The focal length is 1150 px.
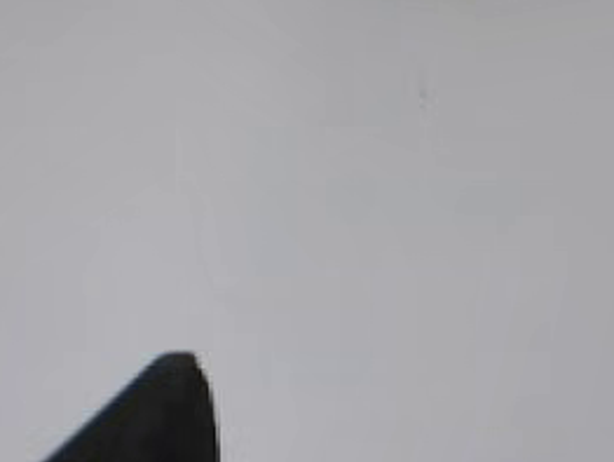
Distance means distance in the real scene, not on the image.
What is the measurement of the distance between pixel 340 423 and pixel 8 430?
10.3cm

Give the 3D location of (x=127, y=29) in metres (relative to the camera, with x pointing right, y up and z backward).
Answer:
(-0.072, 0.082, -0.483)

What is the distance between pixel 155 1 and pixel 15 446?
0.20 m

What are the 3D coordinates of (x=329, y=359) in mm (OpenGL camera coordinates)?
(7, -42, -379)

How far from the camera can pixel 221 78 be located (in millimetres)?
460

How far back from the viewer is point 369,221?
0.41m

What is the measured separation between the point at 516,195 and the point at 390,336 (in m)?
0.07

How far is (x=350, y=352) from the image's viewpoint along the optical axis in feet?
1.25

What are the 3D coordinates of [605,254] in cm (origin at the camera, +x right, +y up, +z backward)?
(10.3, -0.8, -39.0)

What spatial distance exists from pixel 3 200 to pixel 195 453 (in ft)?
1.11

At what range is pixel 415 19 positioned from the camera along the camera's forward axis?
46.9 cm

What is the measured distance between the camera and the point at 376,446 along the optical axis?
0.36 meters

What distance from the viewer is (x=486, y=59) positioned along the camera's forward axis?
451 mm

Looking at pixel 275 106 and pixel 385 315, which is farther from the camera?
pixel 275 106

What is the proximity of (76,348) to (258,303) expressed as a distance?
0.06 meters

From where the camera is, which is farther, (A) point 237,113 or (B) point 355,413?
(A) point 237,113

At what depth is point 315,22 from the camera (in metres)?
0.47

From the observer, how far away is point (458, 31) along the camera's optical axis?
0.46 meters

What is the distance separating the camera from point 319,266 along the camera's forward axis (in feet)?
1.32

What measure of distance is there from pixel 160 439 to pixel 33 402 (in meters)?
0.29
